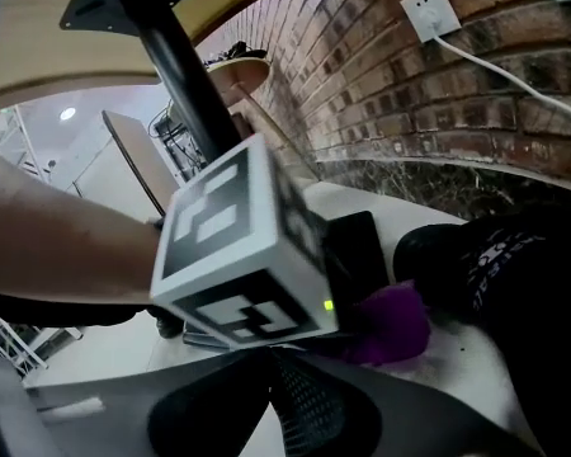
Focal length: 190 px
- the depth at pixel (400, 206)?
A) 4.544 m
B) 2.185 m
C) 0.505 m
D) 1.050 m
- C) 0.505 m
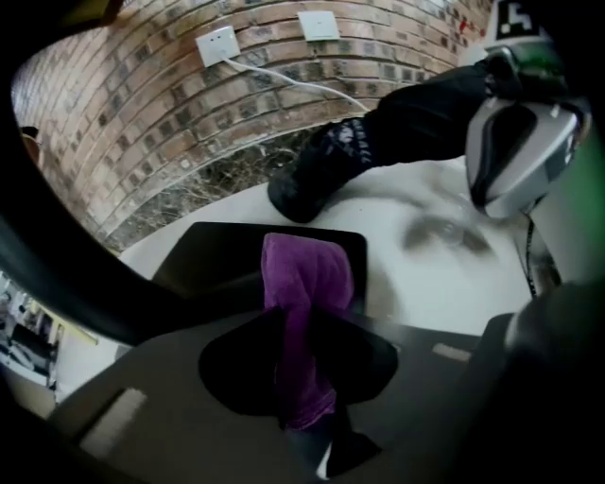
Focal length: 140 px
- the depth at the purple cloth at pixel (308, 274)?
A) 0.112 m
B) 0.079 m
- A) 0.112 m
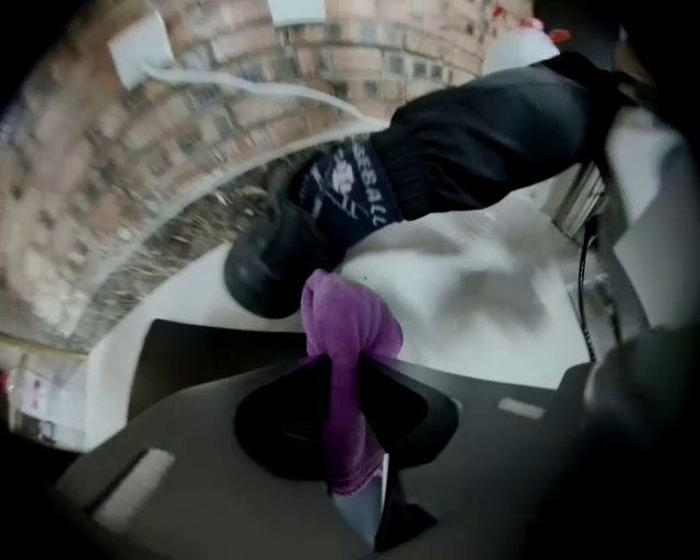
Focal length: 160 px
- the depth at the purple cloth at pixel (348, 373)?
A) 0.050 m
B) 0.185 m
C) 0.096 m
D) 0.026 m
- C) 0.096 m
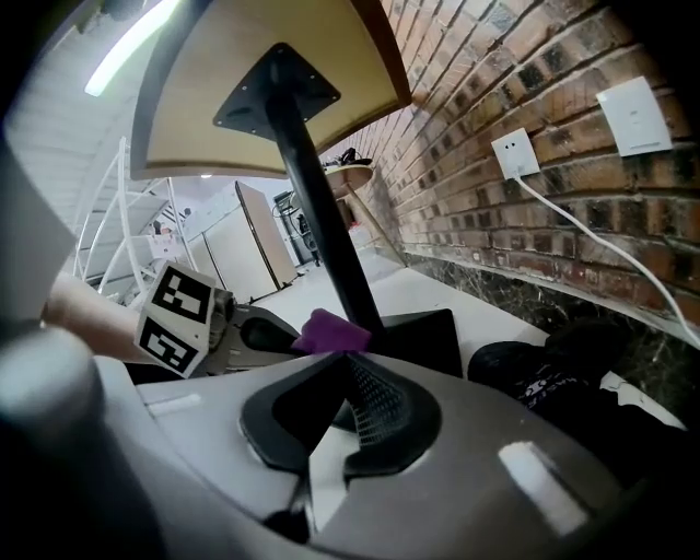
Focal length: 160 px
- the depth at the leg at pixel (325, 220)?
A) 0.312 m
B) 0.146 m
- A) 0.312 m
